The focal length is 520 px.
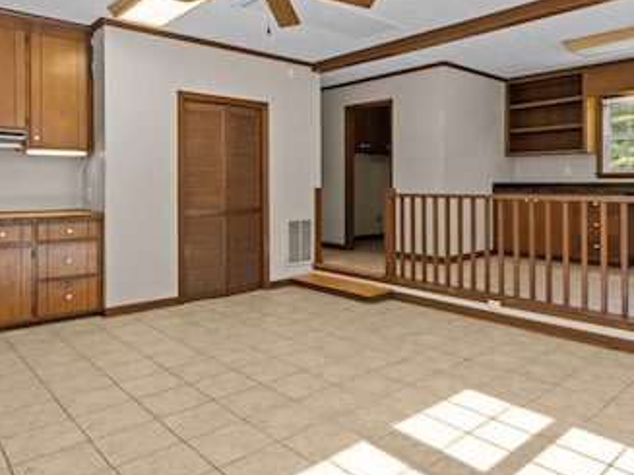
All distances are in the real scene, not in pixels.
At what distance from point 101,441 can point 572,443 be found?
215 cm

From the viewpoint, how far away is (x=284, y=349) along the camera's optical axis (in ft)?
12.5

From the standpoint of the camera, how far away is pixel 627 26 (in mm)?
4523

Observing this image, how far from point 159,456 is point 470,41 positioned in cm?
474

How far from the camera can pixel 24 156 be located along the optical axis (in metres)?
4.99

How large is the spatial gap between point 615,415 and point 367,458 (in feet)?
4.31

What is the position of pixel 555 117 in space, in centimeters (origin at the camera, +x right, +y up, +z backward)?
(343, 172, -701)

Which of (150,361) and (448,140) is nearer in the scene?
(150,361)

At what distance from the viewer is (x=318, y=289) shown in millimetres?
5655

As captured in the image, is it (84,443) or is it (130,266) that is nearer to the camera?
(84,443)

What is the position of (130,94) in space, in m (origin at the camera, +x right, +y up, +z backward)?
(-1.67, 1.33, -4.84)

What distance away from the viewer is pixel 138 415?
9.44 feet

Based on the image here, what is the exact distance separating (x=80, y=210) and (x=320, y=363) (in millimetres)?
2948

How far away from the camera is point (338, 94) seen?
7921mm

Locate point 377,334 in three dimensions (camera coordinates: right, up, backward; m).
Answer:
(0.49, -0.73, -4.12)

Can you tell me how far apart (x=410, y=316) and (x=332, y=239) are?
164 inches

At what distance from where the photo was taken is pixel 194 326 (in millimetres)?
4511

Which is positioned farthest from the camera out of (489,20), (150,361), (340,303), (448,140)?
(448,140)

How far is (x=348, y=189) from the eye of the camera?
8.21 metres

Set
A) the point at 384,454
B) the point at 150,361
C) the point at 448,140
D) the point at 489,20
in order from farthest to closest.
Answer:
the point at 448,140 → the point at 489,20 → the point at 150,361 → the point at 384,454

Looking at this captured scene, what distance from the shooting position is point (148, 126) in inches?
196

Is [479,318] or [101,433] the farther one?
[479,318]

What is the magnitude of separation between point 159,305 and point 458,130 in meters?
4.15
